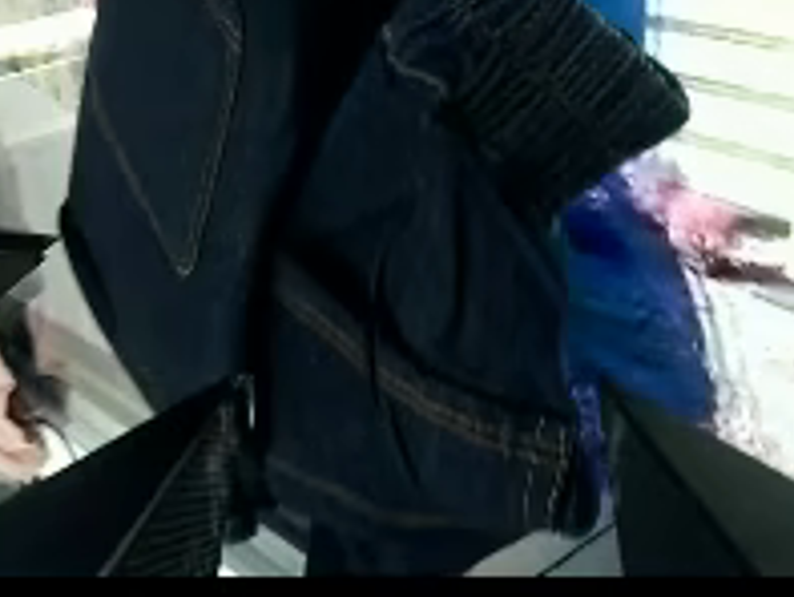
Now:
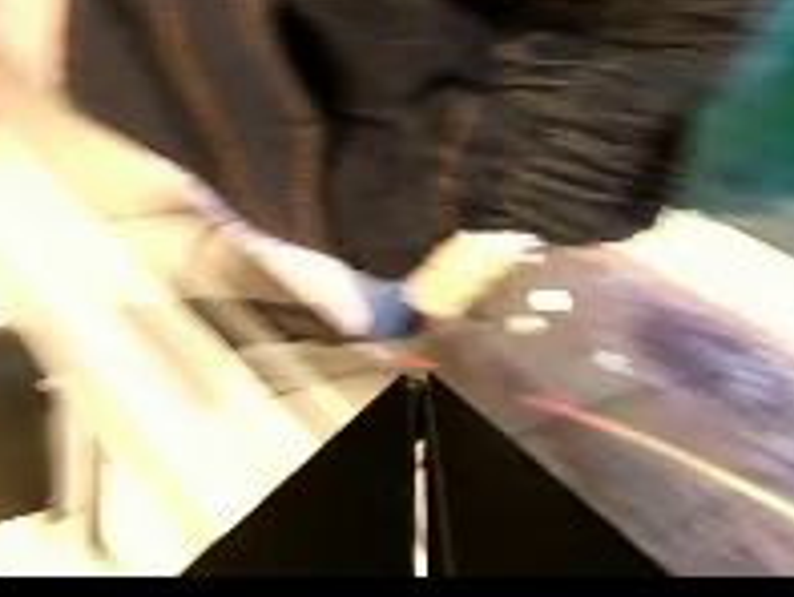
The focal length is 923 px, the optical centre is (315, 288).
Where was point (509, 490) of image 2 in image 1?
on the gripper
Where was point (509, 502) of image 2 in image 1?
on the gripper
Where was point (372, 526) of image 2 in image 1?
on the gripper
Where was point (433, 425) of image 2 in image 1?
on the gripper
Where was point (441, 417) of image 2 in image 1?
on the gripper
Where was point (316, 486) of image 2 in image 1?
on the gripper
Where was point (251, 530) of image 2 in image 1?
on the gripper
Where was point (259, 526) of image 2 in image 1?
on the gripper
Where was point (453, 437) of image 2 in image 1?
on the gripper
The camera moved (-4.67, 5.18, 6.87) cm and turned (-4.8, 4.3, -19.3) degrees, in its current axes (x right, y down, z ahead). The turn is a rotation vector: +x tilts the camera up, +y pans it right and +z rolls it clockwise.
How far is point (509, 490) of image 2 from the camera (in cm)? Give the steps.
In image 1: it moves with the camera, so can't triangulate
Depth by eye ≈ 11.7 cm
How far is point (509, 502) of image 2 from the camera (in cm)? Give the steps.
In image 1: it moves with the camera, so can't triangulate
Depth by eye ≈ 11.3 cm
